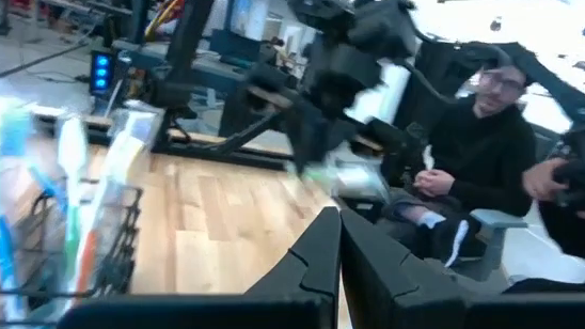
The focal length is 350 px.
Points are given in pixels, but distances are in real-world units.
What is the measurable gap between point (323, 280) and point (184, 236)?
0.44m

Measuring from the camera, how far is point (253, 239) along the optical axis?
0.51 meters

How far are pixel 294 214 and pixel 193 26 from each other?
376 mm

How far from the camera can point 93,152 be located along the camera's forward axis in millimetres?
632

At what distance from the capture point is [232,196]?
62.1 centimetres

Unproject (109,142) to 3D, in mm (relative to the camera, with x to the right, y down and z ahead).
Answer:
(-354, -43, 682)

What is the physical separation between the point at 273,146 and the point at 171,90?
296mm

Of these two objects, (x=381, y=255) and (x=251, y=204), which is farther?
(x=251, y=204)

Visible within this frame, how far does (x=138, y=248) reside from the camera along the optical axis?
0.42 m

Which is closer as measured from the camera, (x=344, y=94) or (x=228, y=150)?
(x=344, y=94)

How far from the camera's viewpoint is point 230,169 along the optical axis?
0.74 m

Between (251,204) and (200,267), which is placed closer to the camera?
(200,267)

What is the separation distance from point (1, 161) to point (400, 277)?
11.55 inches

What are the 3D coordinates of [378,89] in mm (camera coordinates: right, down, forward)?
(94, -82, 372)

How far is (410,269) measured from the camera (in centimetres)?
6.6

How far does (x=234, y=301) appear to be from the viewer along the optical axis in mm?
35

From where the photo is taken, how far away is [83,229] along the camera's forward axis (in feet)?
0.81

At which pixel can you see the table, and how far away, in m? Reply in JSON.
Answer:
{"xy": [235, 218], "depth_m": 0.551}
